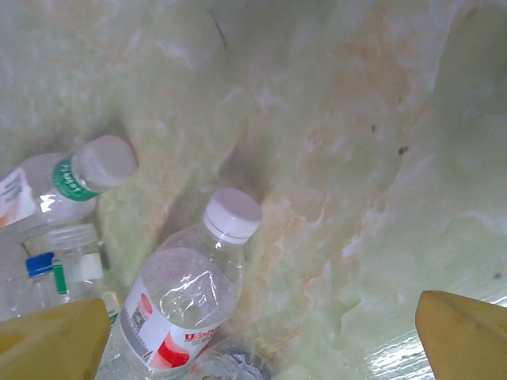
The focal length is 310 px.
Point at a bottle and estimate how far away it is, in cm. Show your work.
Pixel: (185, 290)
Endpoints: (140, 270), (229, 315)
Span in the image = √((229 − 140)² + (315 − 270)²) = 100 px
Actual span ≈ 6.3 cm
Depth = focal length × actual span ÷ span in the image = 310 × 6.3 ÷ 100 = 19.5 cm
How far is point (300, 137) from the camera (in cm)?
18.0
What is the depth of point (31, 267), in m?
0.32
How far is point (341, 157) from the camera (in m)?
0.17
